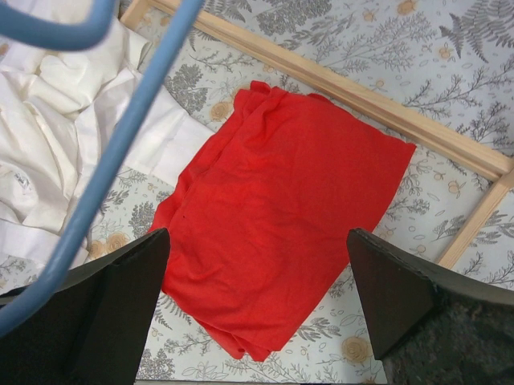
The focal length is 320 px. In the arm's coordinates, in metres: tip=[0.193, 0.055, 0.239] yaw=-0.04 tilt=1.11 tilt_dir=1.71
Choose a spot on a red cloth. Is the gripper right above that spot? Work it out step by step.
Red cloth: pixel (259, 214)
Spot straight below the gripper: (324, 251)
Gap right in the picture ≈ -0.075 m
Gap up in the picture ≈ 0.044 m
Picture right, in the arm's axes = (cos(yaw), sin(yaw)) = (cos(-0.04), sin(-0.04)) = (0.999, -0.040)
Picture up, in the arm's axes = (-sin(yaw), cos(yaw)) = (0.040, 0.999)
Move = gap right × picture right + gap up × picture up = -0.075 × (0.999, -0.040) + 0.044 × (0.040, 0.999) = (-0.073, 0.047) m
Target = tip + move = (0.193, 0.055) + (-0.073, 0.047) = (0.120, 0.102) m
Distance to move = √((-0.073)² + 0.047²) = 0.087 m
Lined up (within 0.02 m)? 0.087 ≥ 0.02, so no
